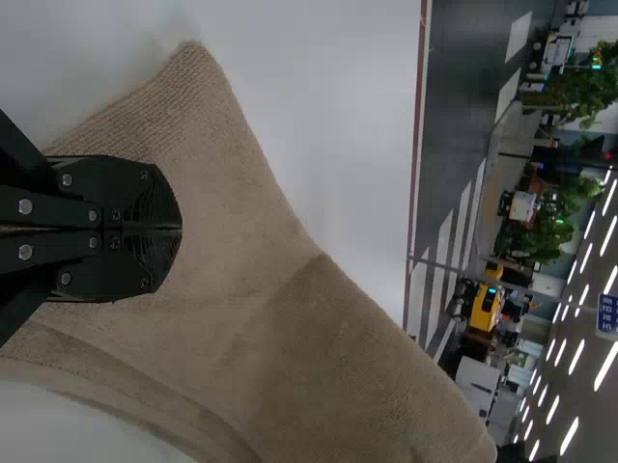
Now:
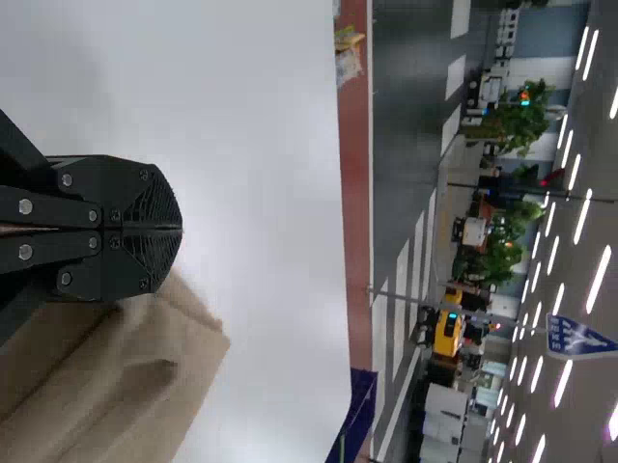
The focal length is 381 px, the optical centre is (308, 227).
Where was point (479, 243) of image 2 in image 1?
[527, 219]
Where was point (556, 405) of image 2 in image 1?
[596, 388]
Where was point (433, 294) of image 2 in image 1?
[473, 267]
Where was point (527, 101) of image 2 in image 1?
[599, 65]
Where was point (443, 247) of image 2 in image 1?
[488, 220]
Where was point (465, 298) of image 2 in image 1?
[507, 274]
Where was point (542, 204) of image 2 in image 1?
[601, 181]
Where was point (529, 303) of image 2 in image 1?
[575, 284]
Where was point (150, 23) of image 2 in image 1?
out of view
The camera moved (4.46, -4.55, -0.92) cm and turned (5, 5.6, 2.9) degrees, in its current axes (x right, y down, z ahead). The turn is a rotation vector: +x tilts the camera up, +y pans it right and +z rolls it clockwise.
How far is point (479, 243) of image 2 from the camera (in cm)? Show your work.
Same point in image 1: (527, 219)
Lens distortion: small
With the camera's turn undone = (527, 219) rotated by (-5, -5.6, -2.9) degrees = (480, 242)
Parallax in x = 480 - 479 = 1 px, too small to triangulate
Depth by eye ≈ 883.1 cm
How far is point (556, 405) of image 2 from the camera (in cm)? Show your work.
Same point in image 1: (596, 388)
Lens distortion: small
With the camera's turn undone = (596, 388) rotated by (-5, -5.6, -2.9) degrees = (559, 403)
Parallax in x = 559 - 556 = 3 px, too small to triangulate
Depth by eye ≈ 666.4 cm
